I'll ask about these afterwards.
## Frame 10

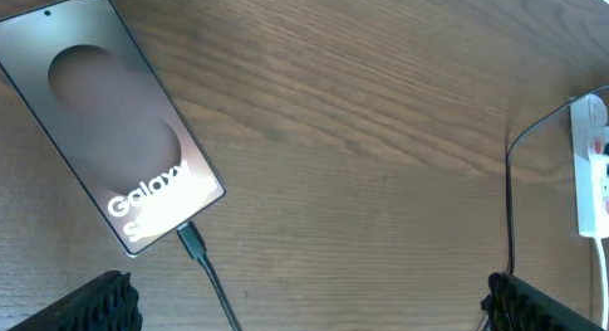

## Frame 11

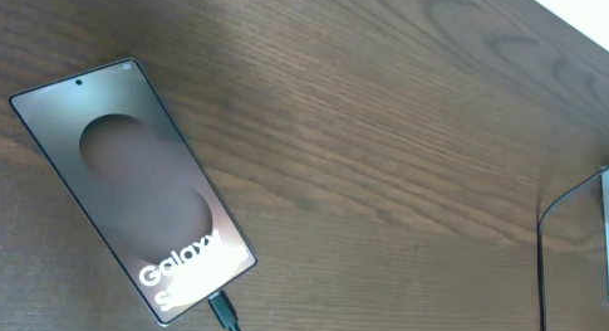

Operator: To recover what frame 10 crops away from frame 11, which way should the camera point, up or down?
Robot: Up
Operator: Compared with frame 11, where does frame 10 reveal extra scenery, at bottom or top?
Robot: Bottom
